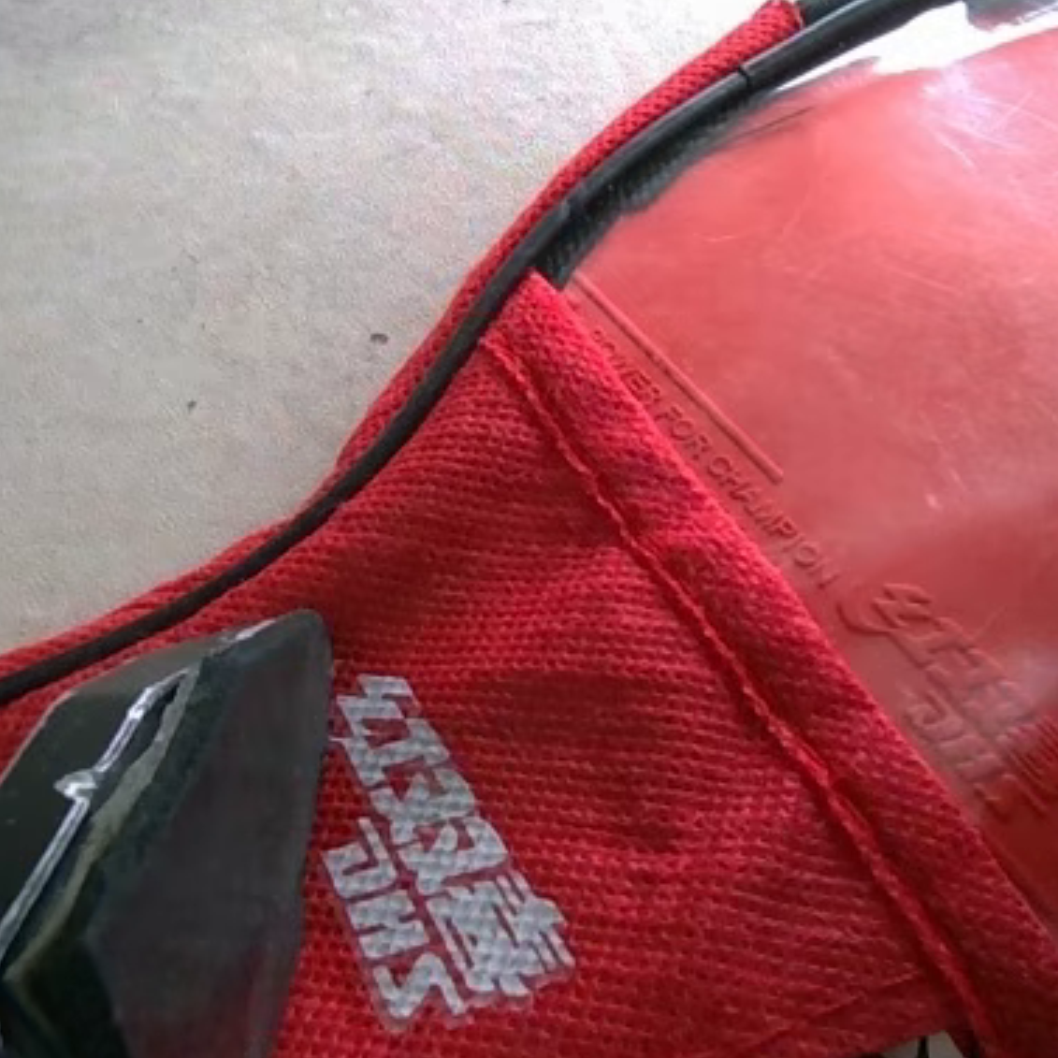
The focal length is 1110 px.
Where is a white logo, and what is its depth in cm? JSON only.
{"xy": [450, 927], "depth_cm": 9.1}
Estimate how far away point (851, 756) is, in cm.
9.2
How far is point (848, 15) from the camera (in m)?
0.14
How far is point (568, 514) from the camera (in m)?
0.11
